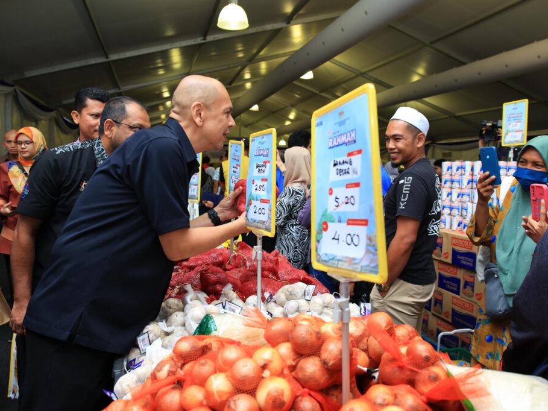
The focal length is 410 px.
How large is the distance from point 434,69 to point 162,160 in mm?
10192

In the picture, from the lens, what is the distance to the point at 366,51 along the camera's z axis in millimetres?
9989

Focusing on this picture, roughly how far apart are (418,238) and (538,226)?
0.58 metres

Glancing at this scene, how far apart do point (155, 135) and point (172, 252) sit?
0.38m

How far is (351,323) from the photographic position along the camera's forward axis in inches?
43.8

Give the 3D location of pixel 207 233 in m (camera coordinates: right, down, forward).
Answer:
(-0.22, 0.09, 1.35)

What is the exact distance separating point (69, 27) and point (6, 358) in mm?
4608

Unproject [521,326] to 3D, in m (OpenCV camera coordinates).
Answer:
(0.86, 0.42, 1.42)

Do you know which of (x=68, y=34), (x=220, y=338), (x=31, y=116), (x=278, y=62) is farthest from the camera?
(x=278, y=62)

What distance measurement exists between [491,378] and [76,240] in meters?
1.27

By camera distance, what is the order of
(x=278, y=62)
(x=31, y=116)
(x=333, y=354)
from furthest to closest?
1. (x=278, y=62)
2. (x=31, y=116)
3. (x=333, y=354)

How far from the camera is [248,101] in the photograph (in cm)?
1389

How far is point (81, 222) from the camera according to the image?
136 cm

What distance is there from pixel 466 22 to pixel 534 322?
7.45m

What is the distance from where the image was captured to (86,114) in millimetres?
2451

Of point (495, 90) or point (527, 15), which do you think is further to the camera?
point (495, 90)

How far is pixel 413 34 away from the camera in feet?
27.1

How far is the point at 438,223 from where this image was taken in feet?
7.67

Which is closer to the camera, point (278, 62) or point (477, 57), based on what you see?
point (477, 57)

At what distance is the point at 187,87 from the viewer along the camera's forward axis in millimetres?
1506

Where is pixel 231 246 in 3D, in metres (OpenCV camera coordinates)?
(-0.25, 0.24, 2.38)

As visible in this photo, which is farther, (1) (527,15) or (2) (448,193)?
(1) (527,15)

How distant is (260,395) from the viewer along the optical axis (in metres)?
0.85
